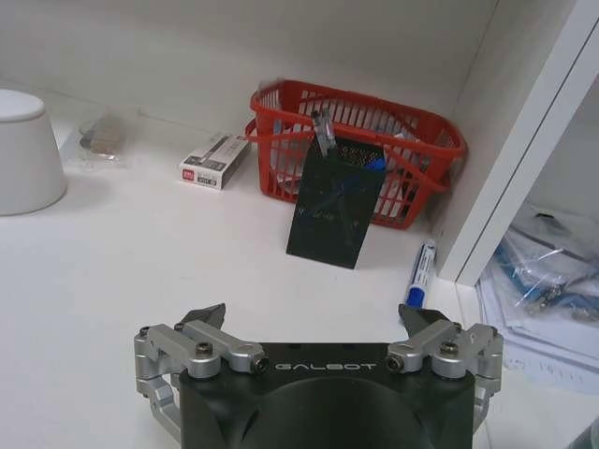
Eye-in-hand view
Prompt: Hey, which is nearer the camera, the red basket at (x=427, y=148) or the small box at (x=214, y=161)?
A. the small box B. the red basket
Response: B

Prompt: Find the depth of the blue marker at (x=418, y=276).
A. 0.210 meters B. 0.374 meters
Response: B

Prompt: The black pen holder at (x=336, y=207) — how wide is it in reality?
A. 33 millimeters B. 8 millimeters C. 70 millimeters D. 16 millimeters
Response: C

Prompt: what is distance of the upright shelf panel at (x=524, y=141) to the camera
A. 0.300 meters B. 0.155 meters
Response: A

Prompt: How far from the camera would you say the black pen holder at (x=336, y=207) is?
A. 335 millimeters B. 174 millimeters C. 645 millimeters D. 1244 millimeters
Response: A

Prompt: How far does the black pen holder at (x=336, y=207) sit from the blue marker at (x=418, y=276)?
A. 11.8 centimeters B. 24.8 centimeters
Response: A

